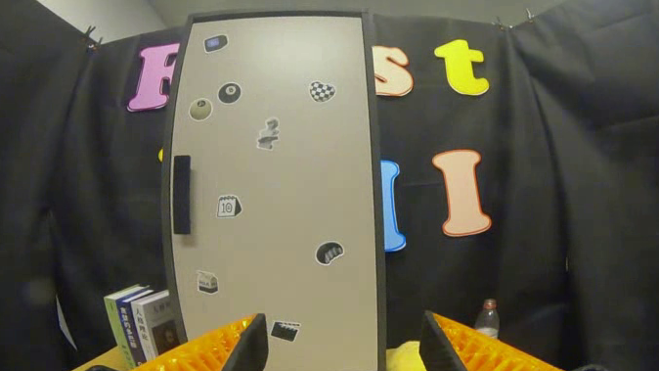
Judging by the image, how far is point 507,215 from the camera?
0.96 metres

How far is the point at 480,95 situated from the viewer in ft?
3.36

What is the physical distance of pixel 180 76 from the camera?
1.729 ft

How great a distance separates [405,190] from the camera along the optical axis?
98.9cm

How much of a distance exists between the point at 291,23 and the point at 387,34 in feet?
2.09

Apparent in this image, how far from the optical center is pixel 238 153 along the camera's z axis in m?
0.53

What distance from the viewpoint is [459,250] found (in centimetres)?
96.7

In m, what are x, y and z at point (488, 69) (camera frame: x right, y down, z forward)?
(0.595, -0.516, 1.040)

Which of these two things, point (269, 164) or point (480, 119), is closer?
point (269, 164)

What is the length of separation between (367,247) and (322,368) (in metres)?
0.28

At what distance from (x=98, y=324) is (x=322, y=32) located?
4.272ft

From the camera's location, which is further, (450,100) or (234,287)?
(450,100)

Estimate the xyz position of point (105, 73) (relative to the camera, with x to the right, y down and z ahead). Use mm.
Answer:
(-938, -530, 1010)

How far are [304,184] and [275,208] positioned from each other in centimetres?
6.8

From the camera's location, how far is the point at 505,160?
989 millimetres

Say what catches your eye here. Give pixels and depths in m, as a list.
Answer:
- shoe cabinet (277, 195): 0.529 m
- small bottle (488, 318): 0.685 m
- dark handle (181, 195): 0.493 m

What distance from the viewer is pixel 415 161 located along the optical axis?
100.1cm
